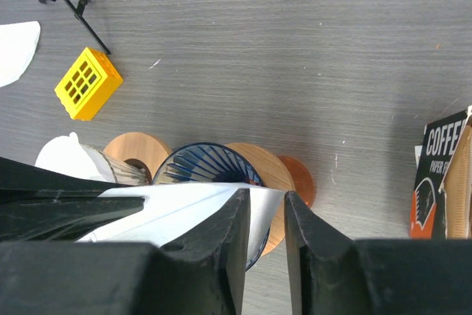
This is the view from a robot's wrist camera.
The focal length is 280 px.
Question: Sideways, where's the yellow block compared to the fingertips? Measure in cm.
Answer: Close to 28.7 cm to the left.

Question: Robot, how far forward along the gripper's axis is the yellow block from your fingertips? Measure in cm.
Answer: Close to 29.2 cm.

